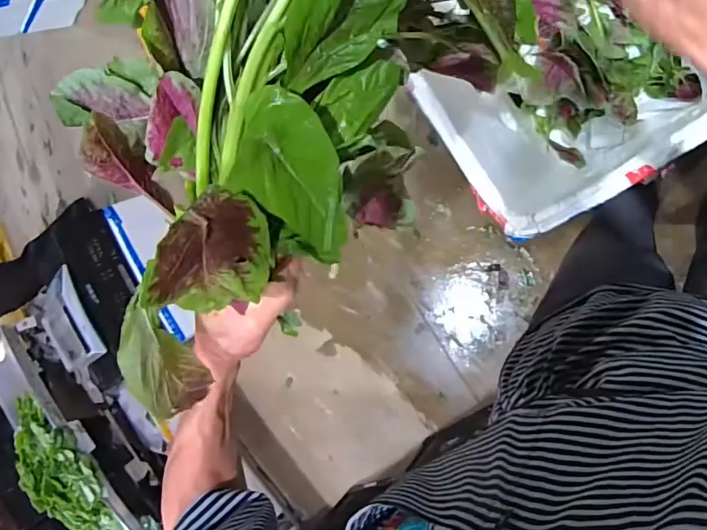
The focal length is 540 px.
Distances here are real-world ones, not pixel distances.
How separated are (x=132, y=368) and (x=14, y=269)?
2872 mm

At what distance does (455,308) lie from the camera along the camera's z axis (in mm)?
1549

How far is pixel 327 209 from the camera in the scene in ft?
0.81

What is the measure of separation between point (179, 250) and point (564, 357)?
30.8 centimetres

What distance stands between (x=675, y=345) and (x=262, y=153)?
1.073 ft

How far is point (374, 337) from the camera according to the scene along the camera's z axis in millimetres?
1777

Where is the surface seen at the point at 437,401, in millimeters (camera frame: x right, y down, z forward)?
(274, 467, 1769)

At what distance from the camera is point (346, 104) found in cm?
26.9

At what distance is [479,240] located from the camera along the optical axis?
4.703 ft

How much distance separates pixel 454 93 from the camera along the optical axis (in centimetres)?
76.1

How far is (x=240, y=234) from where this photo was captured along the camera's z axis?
263 millimetres

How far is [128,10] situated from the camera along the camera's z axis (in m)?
0.23

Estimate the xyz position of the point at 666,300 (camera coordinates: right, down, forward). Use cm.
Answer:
(25.2, 3.4, 38.4)

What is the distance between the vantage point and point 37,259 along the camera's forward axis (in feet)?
6.88

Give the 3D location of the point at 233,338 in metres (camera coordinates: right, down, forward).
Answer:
(-0.087, 0.053, 0.379)
